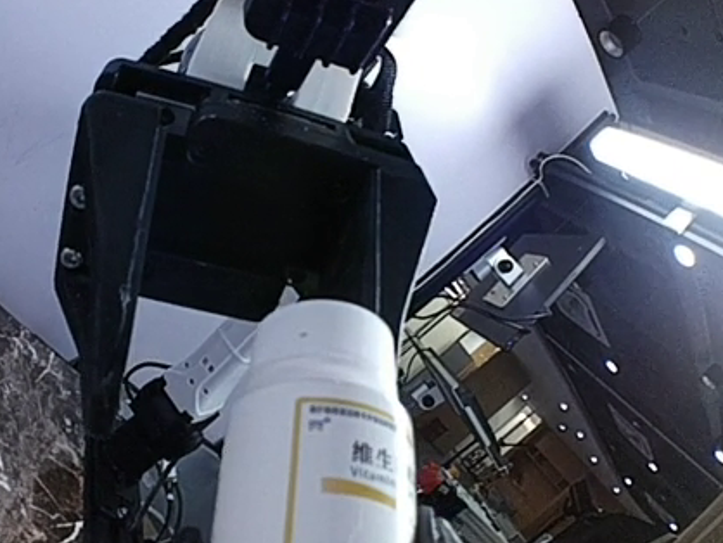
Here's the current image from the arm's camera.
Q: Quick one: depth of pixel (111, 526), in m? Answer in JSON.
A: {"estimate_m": 0.557}
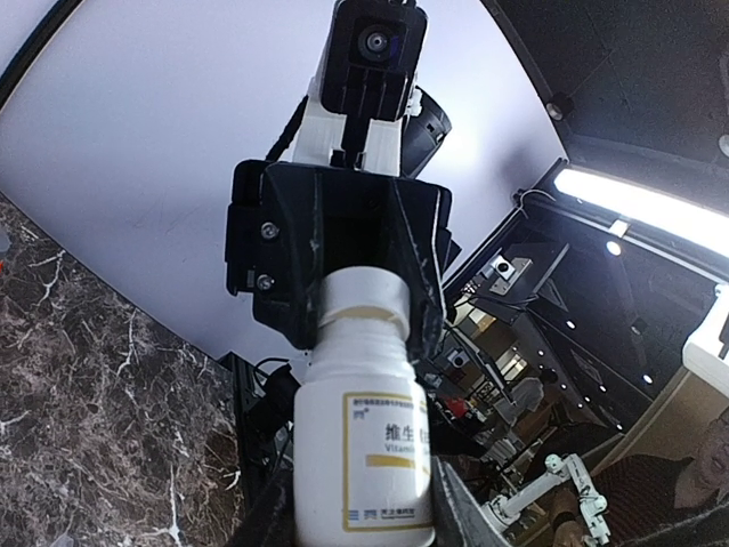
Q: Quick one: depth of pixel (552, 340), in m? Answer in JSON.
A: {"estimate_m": 5.585}
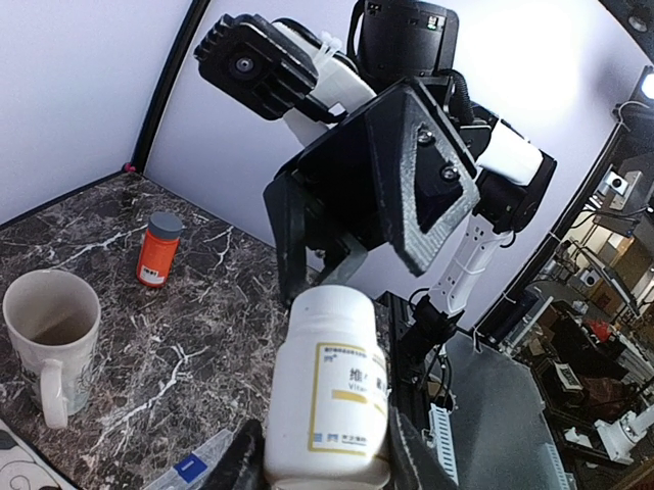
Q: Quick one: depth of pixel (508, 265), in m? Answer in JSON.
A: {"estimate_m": 0.812}
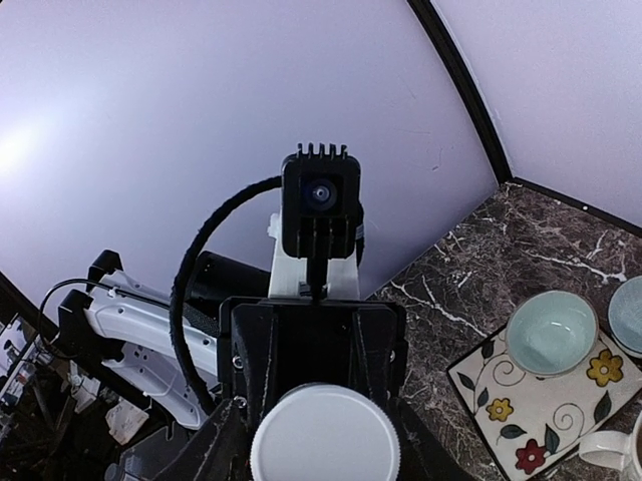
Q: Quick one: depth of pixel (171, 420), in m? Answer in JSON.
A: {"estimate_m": 0.743}
